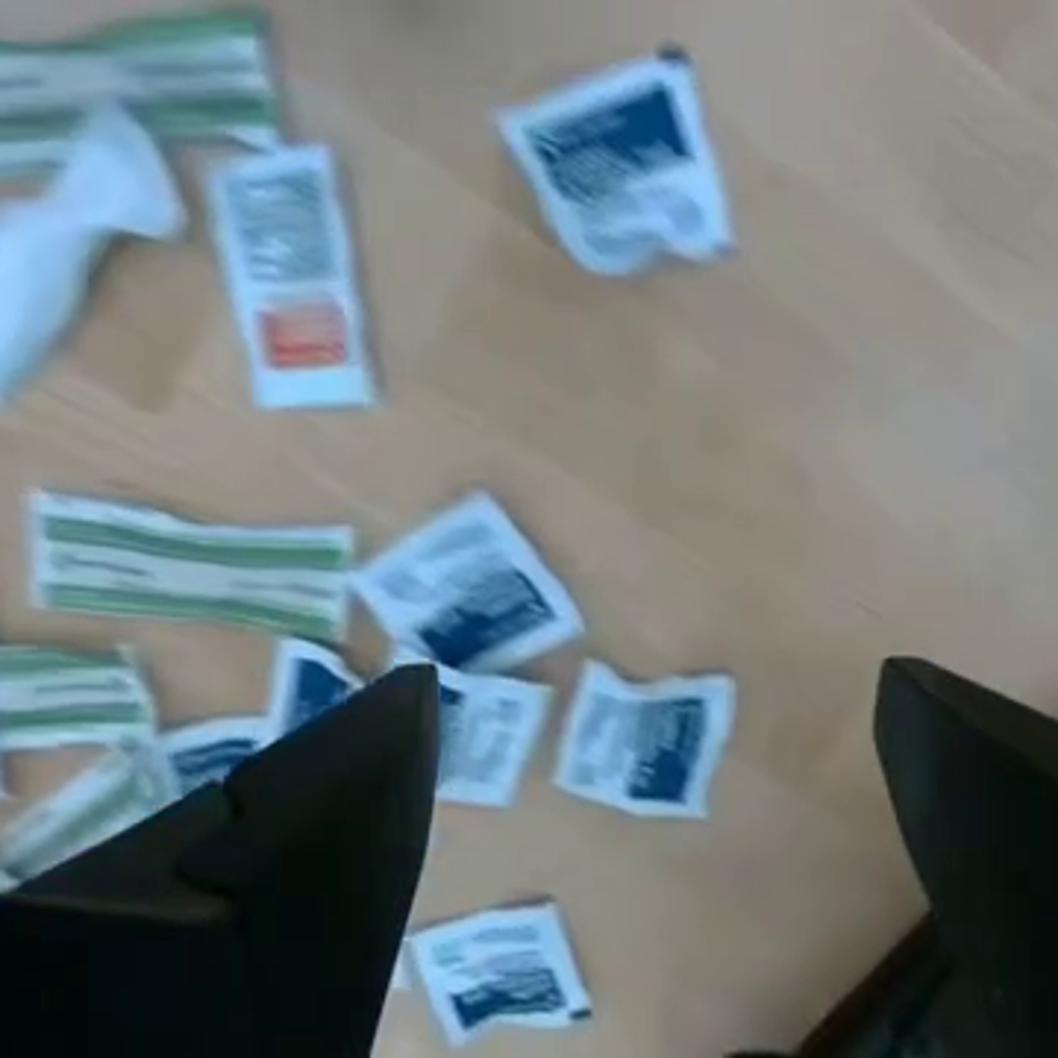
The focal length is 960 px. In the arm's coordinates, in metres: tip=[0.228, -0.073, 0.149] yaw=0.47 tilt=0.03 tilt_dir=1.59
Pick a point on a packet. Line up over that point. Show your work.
Packet: pixel (606, 142)
Going straight down, the gripper lands at: (606, 415)
Offset right in the image ≈ -0.001 m
Offset up in the image ≈ 0.068 m
Image right, in the arm's axes = (cos(yaw), sin(yaw)) = (cos(0.47), sin(0.47)) = (0.892, 0.453)
Image up, in the arm's axes = (-sin(yaw), cos(yaw)) = (-0.453, 0.892)
Move = offset right × image right + offset up × image up = -0.001 × (0.892, 0.453) + 0.068 × (-0.453, 0.892) = (-0.032, 0.060) m
Goal = tip + move = (0.228, -0.073) + (-0.032, 0.060) = (0.196, -0.013) m
Length of the move = √((-0.032)² + 0.060²) = 0.068 m
Already lined up (within 0.02 m)? 0.068 ≥ 0.02, so no
